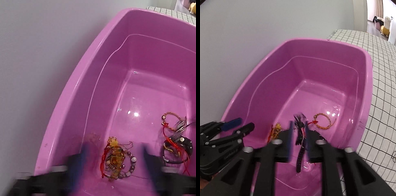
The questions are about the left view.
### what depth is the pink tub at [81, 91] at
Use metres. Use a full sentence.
The pink tub at [81, 91] has a depth from the camera of 0.131 metres.

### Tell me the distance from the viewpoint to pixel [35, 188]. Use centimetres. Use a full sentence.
Pixel [35, 188] appears at a camera distance of 6.5 centimetres.

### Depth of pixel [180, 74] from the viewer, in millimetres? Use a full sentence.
The camera sees pixel [180, 74] at a depth of 283 millimetres.

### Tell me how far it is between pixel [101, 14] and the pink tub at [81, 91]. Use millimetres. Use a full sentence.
The actual distance between pixel [101, 14] and the pink tub at [81, 91] is close to 170 millimetres.

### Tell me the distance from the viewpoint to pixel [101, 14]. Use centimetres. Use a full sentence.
From where the picture was taken, pixel [101, 14] is about 20.1 centimetres away.

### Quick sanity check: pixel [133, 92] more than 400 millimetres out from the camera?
Nope

